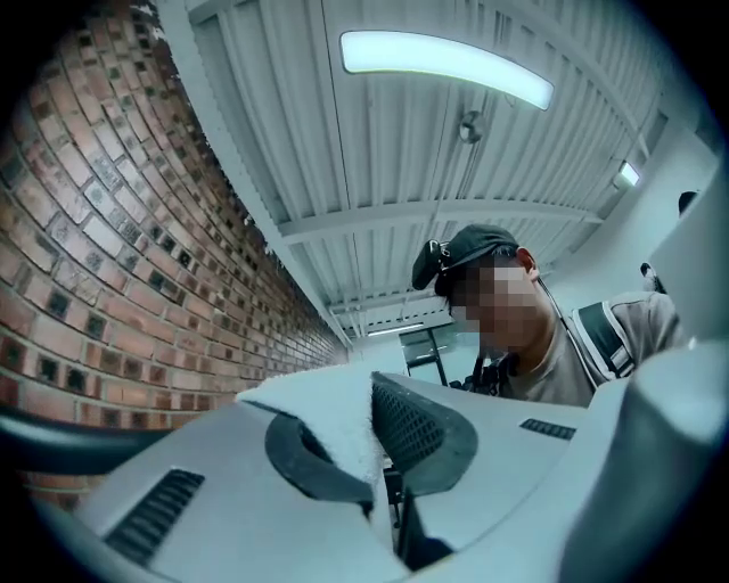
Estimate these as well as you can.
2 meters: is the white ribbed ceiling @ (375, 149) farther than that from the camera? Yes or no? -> no
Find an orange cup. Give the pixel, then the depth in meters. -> no orange cup in this image
